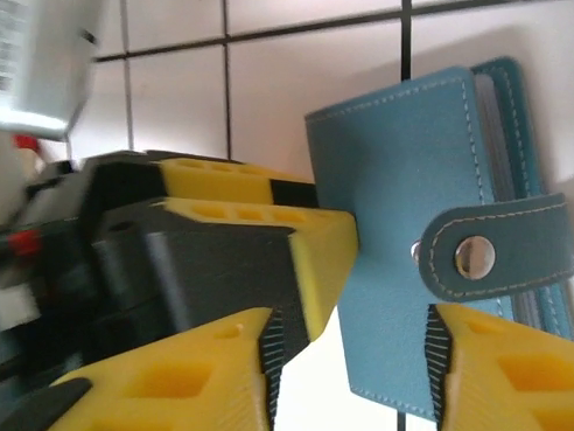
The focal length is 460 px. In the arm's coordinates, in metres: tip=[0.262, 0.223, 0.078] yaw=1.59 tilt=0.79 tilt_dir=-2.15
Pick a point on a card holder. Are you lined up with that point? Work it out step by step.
Card holder: pixel (431, 160)
Where the gripper would land if it went straight down: (491, 258)
Gap right in the image: about -0.010 m
Gap up in the image: about 0.031 m
Image right, in the arm's axes = (cos(yaw), sin(yaw)) = (cos(1.59), sin(1.59)) = (-0.019, 1.000)
Image up, in the arm's axes = (-sin(yaw), cos(yaw)) = (-1.000, -0.019)
Move = gap right * image right + gap up * image up = -0.010 * (-0.019, 1.000) + 0.031 * (-1.000, -0.019) = (-0.031, -0.011) m
New position = tip + move = (0.262, 0.223) + (-0.031, -0.011) = (0.231, 0.212) m
Length of the move = sqrt((-0.031)^2 + (-0.011)^2) = 0.033 m
Lined up (within 0.02 m)? 0.033 >= 0.02, so no
